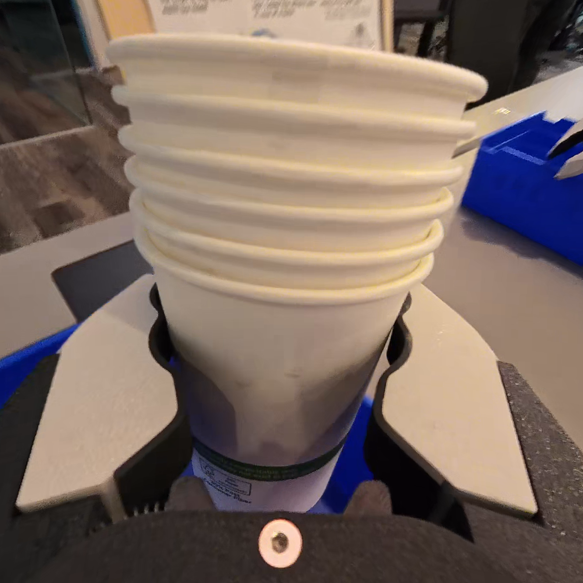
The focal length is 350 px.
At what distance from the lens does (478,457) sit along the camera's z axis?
6.6cm

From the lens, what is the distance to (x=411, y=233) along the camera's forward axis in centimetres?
7.7

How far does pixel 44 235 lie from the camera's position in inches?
61.40

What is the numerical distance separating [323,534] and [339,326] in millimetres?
42

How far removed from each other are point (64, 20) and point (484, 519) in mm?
4594

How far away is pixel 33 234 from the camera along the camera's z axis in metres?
1.554

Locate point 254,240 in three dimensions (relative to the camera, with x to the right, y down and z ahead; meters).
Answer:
(-0.008, -0.010, 0.071)

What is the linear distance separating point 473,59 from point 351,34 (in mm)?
1101

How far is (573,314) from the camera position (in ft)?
1.357

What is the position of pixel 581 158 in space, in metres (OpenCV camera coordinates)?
(0.329, -0.150, 0.411)

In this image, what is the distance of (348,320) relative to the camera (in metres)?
0.082

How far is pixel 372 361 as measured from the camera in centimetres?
10.3

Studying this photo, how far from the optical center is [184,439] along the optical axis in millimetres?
73

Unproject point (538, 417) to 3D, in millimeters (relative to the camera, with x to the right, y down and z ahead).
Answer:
(51, 26, 74)

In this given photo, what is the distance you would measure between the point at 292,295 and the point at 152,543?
46 mm

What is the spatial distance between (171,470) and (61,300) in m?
0.373

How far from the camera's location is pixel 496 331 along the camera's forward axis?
1.271ft
